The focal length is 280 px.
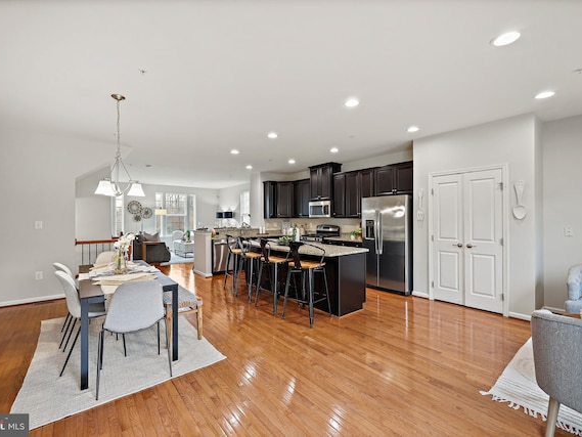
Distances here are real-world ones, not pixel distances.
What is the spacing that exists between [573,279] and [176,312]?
4173 mm

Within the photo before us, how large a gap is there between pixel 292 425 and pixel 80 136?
508 centimetres

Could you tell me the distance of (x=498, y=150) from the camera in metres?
3.90

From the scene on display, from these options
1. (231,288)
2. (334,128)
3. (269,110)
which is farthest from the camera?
(231,288)

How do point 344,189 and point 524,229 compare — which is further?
point 344,189

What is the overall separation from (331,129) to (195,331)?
336 cm

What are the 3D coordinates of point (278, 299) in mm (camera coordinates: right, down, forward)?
(-210, 1340, 4637)

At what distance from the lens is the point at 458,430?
5.87 ft

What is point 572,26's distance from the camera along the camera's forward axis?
2.02m

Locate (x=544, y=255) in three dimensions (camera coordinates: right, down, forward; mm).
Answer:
(3507, 509, 3947)

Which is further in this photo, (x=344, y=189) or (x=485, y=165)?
(x=344, y=189)

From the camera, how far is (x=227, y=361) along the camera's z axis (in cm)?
261

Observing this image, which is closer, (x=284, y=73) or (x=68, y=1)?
(x=68, y=1)

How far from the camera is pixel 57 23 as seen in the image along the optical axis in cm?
187

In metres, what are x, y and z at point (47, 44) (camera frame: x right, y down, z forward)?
(-1.85, -1.32, 2.08)

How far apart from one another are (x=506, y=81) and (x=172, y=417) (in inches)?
161

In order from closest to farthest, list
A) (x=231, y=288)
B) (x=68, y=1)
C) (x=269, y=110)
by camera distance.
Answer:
(x=68, y=1), (x=269, y=110), (x=231, y=288)

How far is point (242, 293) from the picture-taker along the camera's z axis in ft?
16.6

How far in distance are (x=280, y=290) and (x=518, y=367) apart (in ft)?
10.2

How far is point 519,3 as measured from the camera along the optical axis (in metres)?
1.79

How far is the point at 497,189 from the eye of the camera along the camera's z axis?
392cm

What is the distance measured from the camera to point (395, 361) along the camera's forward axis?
2.63m

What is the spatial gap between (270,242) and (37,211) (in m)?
3.71
